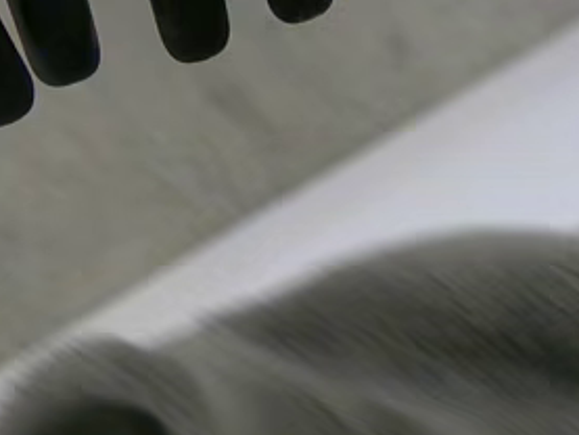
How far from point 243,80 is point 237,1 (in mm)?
73

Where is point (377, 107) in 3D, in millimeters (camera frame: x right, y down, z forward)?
(87, -110, 826)

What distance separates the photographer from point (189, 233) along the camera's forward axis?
30.08 inches

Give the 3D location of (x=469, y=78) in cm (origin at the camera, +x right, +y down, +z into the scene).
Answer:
(18.7, -14.5, 86.2)

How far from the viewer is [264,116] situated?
2.567ft

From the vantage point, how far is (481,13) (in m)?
0.861

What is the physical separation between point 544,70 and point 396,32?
0.489 feet

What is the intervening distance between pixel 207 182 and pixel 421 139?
0.201 meters

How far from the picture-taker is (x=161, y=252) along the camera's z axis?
2.481 feet

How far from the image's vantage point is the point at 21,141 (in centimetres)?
70.3

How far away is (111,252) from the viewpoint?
0.739 metres

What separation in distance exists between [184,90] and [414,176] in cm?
23.2

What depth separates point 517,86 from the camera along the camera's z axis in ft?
2.558

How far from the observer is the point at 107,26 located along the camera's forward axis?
0.722 m

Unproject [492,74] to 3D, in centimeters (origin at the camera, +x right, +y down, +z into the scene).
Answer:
(21.3, -15.1, 86.9)

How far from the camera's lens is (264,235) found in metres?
0.709
